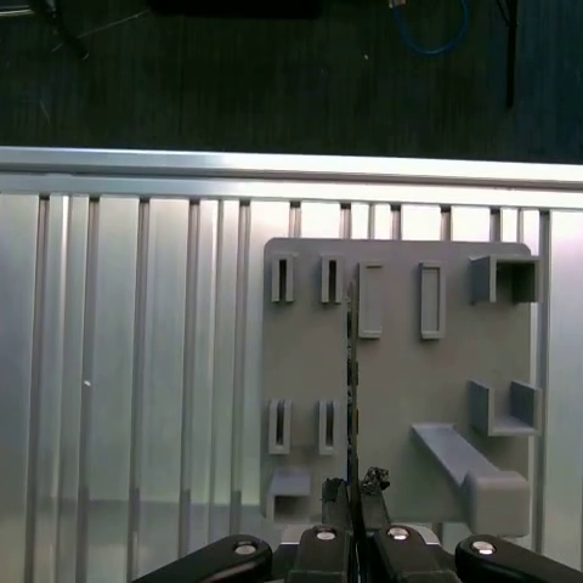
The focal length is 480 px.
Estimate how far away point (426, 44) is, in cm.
122.4
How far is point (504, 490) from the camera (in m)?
0.232
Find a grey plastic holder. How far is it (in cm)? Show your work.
Position in the image: (450, 409)
Opposite edges: (262, 384), (538, 390)
Size in pixels = sqrt((538 - 262)^2 + (390 - 384)^2) = 276 px
Actual size: about 20.0 cm
Distance = focal length * actual size / size in pixels = 480 * 20.0 / 276 = 34.8 cm
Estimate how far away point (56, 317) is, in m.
0.374
